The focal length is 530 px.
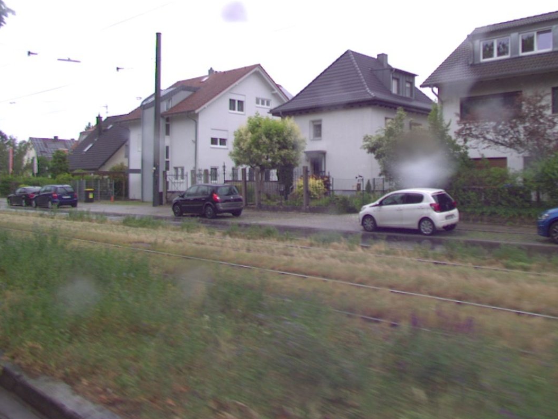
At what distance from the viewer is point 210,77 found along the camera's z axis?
49008 mm

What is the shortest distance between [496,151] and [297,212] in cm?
1009

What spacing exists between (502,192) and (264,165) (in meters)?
15.4

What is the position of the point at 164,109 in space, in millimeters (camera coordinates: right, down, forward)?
(-9190, -7899, 43519)

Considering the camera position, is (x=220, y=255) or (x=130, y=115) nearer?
(x=220, y=255)

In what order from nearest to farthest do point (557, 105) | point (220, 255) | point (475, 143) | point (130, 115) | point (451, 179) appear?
1. point (220, 255)
2. point (451, 179)
3. point (557, 105)
4. point (475, 143)
5. point (130, 115)

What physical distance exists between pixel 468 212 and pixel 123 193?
111ft

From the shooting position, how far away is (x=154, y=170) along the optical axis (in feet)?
143

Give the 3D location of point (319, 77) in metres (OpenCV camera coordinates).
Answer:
(2.97, -9.35, 37.81)

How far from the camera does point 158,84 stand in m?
35.4

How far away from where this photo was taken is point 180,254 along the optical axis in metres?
12.1

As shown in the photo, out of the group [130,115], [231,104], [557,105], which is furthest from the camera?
[130,115]

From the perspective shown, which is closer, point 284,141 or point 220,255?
point 220,255

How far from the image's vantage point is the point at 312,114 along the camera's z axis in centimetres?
3653

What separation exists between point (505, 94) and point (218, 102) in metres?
24.5

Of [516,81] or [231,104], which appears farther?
[231,104]

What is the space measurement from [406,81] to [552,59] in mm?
15755

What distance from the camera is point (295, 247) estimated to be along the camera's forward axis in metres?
13.7

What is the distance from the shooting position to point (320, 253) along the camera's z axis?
39.2 feet

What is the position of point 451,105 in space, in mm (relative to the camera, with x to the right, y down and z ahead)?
(8672, -5062, 25571)

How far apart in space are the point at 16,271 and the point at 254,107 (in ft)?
124

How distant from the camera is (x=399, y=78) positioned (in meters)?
36.6

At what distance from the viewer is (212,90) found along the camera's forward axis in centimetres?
4402
